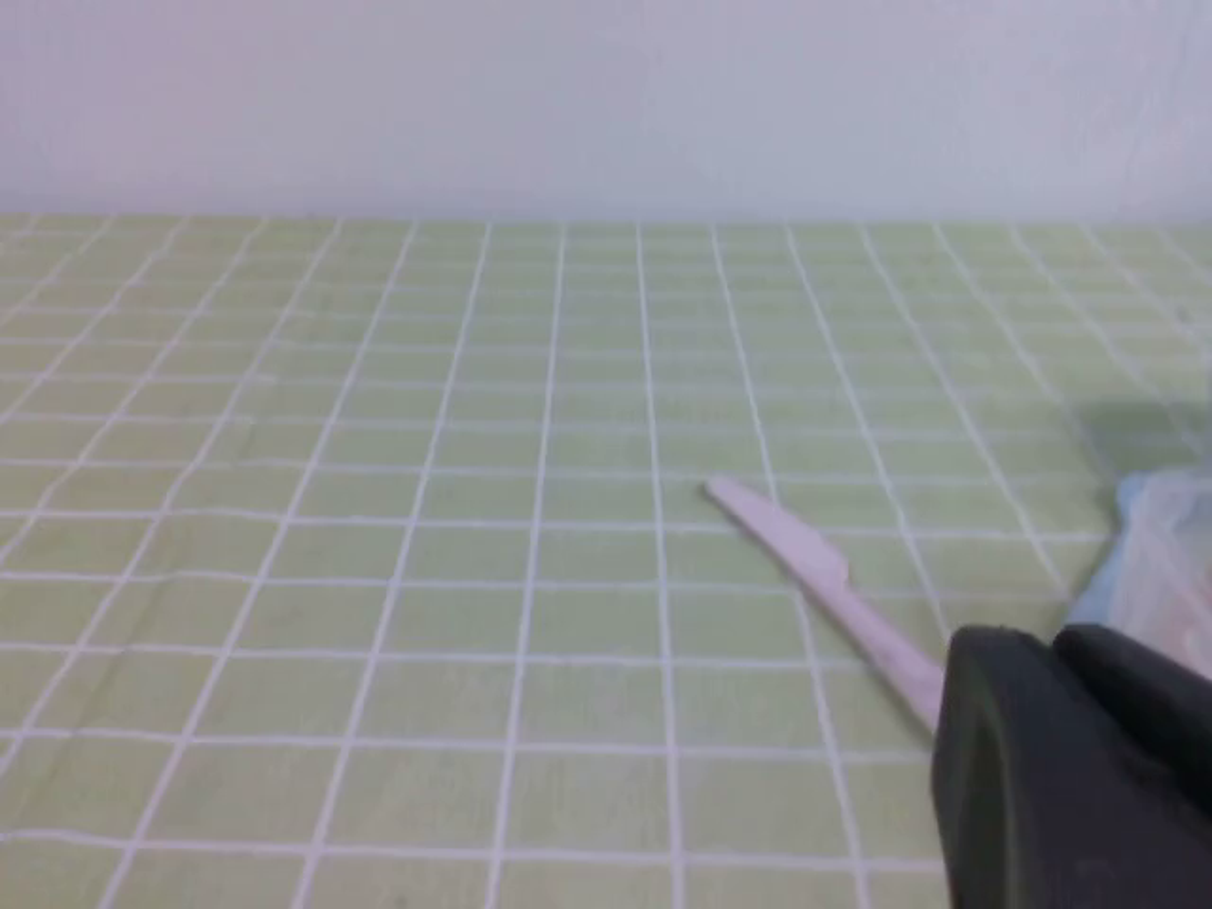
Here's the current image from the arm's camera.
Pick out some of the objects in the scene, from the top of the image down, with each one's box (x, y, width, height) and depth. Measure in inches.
- clear plastic bag: [1108, 468, 104, 210]; 12.9 in
- light blue object: [1066, 473, 85, 152]; 15.6 in
- pink toothbrush: [704, 477, 239, 258]; 16.6 in

